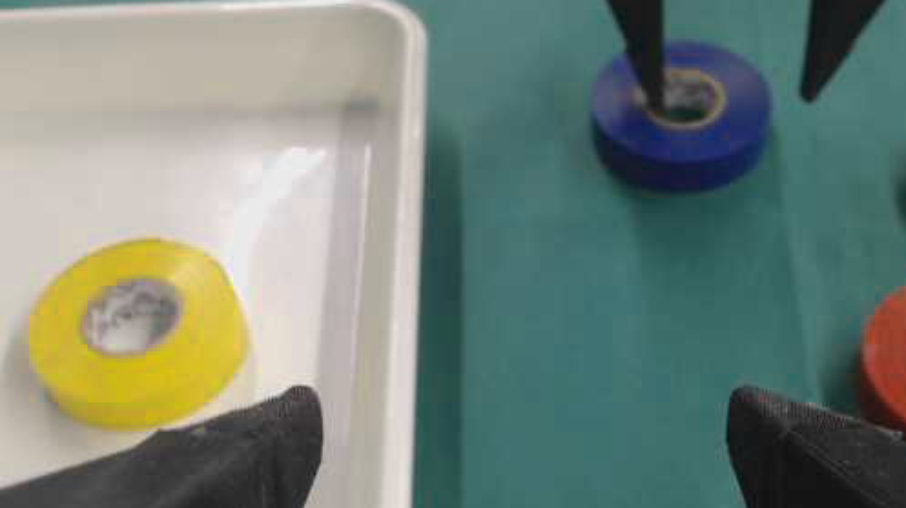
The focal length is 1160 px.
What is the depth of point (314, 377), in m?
0.425
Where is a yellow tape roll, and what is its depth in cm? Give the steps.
Position in the image: (137, 337)
Edge pixels: (33, 369), (238, 301)
Size in pixels = √((238 − 33)² + (369 − 301)²) = 216 px
Physical size ≈ 7.4 cm
Depth = focal length × physical size ÷ size in pixels = 1160 × 7.4 ÷ 216 = 39.7 cm
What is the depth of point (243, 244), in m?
0.465
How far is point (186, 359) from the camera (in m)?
0.406
